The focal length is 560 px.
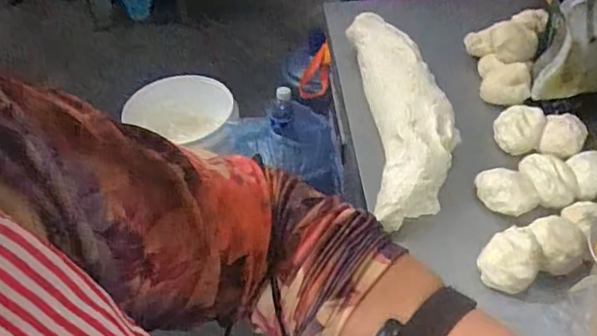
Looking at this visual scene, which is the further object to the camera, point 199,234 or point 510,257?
point 510,257

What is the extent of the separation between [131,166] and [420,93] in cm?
57.2

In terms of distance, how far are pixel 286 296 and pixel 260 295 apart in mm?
22

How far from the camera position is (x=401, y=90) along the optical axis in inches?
31.48

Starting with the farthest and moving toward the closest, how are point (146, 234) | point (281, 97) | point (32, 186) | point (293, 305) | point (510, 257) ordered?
point (281, 97)
point (510, 257)
point (293, 305)
point (146, 234)
point (32, 186)

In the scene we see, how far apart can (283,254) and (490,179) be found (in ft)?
1.465

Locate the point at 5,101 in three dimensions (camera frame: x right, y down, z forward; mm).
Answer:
(-108, -24, 212)

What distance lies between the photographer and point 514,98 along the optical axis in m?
0.857

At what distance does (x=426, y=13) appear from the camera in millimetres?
1177

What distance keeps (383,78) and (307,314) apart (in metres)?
0.599

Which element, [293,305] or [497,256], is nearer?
[293,305]

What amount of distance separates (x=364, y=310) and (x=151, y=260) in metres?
0.122

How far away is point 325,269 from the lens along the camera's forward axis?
32.2 cm

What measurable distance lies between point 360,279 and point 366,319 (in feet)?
0.074

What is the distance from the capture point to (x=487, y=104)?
87.5 cm

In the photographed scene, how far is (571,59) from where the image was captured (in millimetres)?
800

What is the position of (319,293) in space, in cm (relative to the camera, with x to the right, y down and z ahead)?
(1.2, 7.2, 32.0)

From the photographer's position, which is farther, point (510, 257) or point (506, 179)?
point (506, 179)

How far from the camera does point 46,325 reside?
197 mm

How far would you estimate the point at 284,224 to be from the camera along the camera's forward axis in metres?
0.339

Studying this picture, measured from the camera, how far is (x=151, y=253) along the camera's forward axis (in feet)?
0.867

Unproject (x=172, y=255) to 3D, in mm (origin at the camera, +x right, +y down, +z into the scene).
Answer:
(-61, 43, 273)

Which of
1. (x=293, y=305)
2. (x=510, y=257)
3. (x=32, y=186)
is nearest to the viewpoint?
(x=32, y=186)
